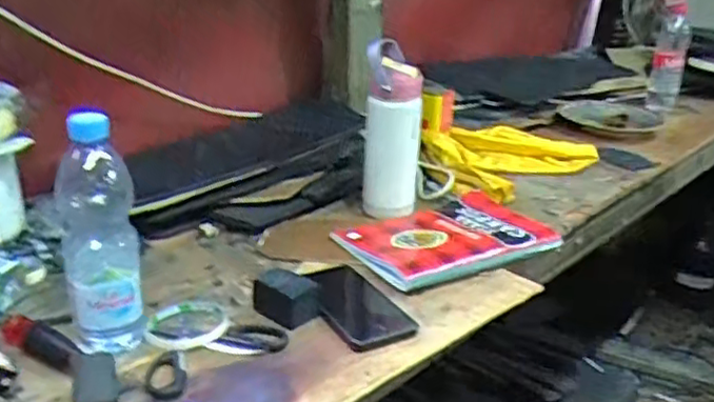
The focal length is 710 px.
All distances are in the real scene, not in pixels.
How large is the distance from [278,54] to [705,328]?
157.2cm

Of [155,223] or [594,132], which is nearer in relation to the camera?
[155,223]

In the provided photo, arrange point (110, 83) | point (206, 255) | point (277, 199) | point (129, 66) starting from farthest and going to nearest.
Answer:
point (129, 66) > point (110, 83) > point (277, 199) > point (206, 255)

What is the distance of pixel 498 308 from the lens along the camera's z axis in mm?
785

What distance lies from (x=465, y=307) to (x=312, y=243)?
22.5 centimetres

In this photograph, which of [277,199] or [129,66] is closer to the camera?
[277,199]

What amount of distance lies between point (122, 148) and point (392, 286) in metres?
0.56

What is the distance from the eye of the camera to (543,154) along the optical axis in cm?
118.1

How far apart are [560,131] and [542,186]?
0.656ft

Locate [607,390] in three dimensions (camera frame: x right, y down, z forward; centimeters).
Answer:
(62.9, 47.8, 178.6)

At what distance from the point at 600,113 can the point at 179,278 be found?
0.90m

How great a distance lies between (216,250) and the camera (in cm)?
89.8

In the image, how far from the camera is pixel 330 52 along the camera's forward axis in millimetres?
1276

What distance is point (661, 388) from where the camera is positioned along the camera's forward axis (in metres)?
1.81

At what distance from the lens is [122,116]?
1.11 m

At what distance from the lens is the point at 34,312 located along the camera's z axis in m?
0.75

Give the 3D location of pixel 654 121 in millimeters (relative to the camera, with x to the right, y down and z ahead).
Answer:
(578, -155, 1380)

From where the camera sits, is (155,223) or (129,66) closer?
(155,223)

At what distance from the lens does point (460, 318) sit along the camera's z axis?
0.76 metres

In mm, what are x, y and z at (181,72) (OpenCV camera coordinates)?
(-325, -239, 1317)

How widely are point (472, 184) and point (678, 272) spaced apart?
1.27 m

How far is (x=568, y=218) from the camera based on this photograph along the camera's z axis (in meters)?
1.01

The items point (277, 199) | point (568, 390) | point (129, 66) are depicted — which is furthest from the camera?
point (568, 390)
